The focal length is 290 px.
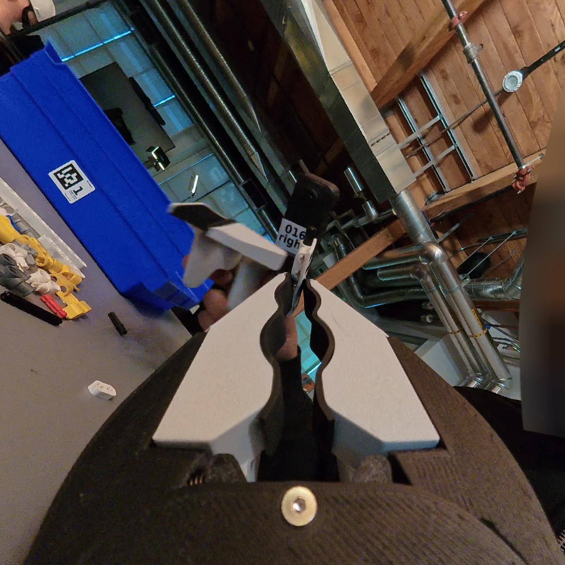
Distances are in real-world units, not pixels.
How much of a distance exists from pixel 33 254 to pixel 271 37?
15.415 feet

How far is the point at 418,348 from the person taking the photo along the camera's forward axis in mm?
3331

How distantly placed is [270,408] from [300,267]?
8.0cm

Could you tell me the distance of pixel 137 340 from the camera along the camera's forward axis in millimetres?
277

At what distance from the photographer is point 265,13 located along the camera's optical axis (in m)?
3.734

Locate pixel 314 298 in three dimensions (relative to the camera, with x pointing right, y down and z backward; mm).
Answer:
(14, 8, -118)

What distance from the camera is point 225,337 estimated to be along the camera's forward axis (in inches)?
3.69

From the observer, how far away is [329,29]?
2.564m

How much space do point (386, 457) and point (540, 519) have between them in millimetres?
27

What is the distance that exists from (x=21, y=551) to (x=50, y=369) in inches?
3.17

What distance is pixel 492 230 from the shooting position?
295.4cm

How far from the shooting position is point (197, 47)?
4.954m

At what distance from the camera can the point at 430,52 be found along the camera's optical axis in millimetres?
2441

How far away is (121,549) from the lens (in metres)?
0.044

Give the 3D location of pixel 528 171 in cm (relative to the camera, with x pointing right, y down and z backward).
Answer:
(161.5, -70.6, -186.5)

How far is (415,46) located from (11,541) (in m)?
3.090

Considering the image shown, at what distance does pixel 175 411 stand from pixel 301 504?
0.037 metres

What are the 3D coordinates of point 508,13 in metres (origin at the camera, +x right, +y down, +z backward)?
(1.546, -1.793, -2.041)
